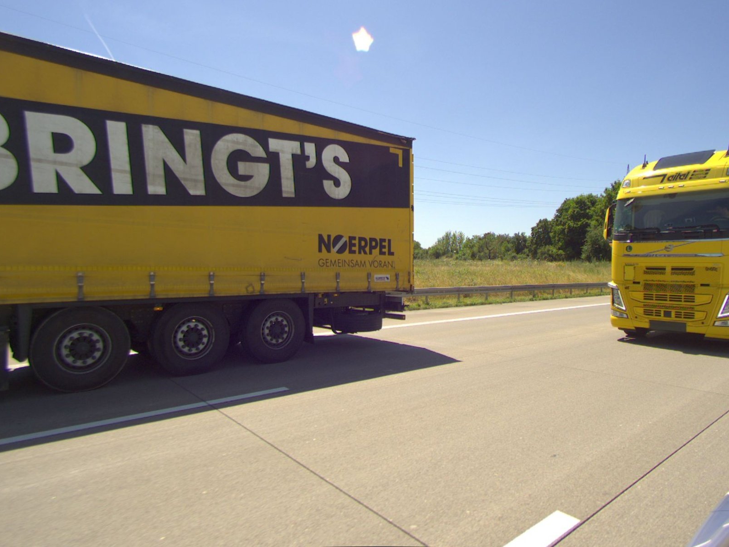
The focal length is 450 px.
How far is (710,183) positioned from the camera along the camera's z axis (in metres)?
8.30

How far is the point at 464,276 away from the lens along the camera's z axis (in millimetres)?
25129

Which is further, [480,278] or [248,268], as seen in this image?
[480,278]

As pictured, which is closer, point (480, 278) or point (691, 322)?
point (691, 322)

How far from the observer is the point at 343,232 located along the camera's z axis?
798cm

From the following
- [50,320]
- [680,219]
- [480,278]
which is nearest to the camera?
[50,320]

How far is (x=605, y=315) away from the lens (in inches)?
556

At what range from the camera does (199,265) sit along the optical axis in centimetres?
635

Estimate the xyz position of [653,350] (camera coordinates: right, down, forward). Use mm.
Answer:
(5159, 1329, 7926)

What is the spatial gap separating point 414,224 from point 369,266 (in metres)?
1.48

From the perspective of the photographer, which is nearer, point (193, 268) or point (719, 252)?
point (193, 268)

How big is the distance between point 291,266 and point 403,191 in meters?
2.82

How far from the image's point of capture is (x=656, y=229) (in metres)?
9.01

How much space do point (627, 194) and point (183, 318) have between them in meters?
9.06

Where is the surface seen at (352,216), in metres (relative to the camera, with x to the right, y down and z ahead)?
(-0.21, -0.98, 8.09)

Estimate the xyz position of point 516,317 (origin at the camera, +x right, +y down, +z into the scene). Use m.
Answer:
(4.55, 1.28, 13.39)

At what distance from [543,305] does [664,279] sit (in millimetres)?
9031

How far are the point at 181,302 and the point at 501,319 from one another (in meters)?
9.16

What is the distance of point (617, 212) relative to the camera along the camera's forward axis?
10.1 metres

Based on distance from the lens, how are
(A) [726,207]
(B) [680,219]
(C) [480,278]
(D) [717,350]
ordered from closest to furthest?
(D) [717,350] < (A) [726,207] < (B) [680,219] < (C) [480,278]

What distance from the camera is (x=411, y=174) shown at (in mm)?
8915

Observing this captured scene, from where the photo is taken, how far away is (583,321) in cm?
1251

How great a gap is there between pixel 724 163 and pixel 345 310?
25.8ft
